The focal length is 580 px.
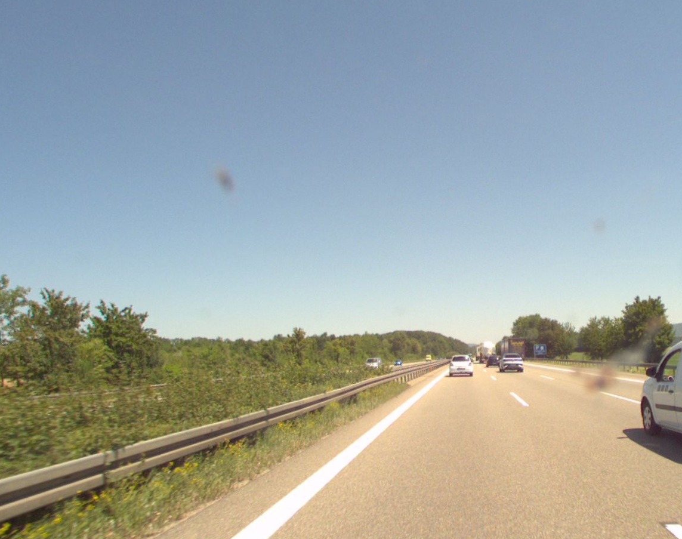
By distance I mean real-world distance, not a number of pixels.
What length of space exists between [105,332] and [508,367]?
3057 cm

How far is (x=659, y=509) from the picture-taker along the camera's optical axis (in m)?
4.78

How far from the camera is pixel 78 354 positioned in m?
44.0

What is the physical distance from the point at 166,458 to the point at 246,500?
1.04m

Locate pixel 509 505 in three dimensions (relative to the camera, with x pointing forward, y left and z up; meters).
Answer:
(5.32, -1.68, -2.31)

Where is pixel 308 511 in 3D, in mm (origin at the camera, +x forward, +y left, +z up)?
(5723, 297, -2386)

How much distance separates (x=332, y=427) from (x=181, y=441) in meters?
5.74

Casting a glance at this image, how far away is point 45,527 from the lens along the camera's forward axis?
190 inches

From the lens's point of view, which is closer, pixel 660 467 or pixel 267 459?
pixel 660 467

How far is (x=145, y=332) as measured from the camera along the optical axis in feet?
159

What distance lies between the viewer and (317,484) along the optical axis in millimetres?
7176

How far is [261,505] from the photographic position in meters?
6.02

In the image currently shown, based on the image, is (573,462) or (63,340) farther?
(63,340)

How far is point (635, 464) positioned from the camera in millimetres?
6933

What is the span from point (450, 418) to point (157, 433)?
838 cm

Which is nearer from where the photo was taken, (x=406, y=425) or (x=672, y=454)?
(x=672, y=454)

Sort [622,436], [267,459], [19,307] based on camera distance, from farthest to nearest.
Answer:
[19,307], [622,436], [267,459]

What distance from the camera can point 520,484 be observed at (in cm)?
617

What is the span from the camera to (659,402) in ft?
28.8

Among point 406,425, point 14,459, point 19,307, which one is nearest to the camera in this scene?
point 14,459

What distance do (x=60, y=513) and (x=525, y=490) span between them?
4385mm

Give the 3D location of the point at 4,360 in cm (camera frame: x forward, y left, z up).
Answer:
(3632, 1804, -528)

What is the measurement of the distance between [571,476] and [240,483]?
408 centimetres
